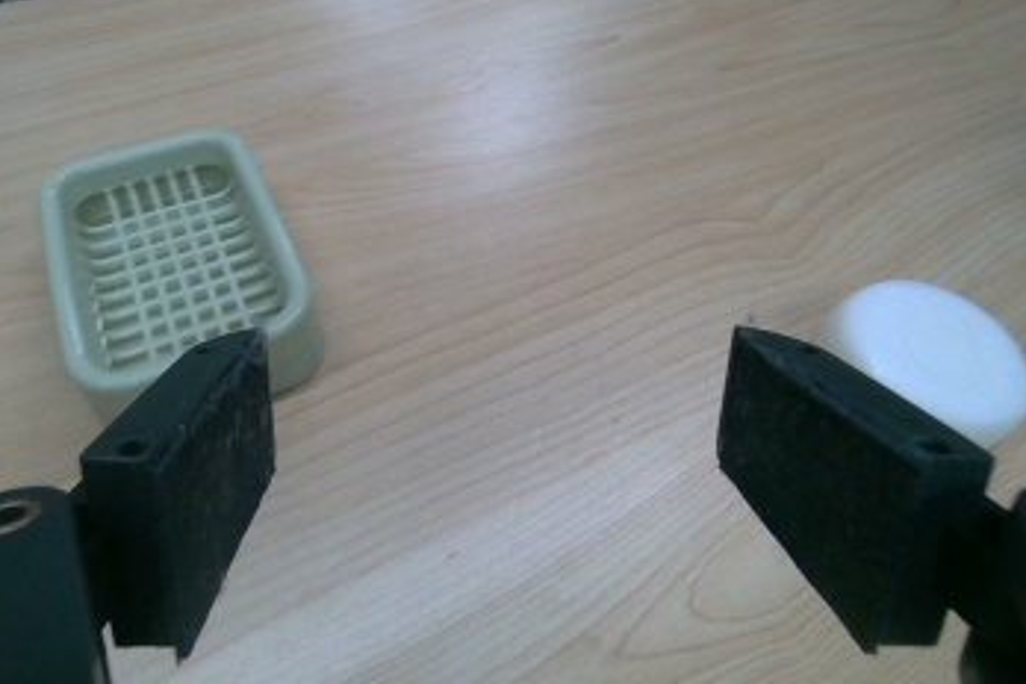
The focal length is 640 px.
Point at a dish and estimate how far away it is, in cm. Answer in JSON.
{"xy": [175, 266], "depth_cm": 25.4}
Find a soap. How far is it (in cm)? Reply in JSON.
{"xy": [936, 355], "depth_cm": 21.5}
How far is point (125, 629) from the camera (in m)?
0.07
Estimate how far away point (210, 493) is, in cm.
7.7
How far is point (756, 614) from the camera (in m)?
0.20
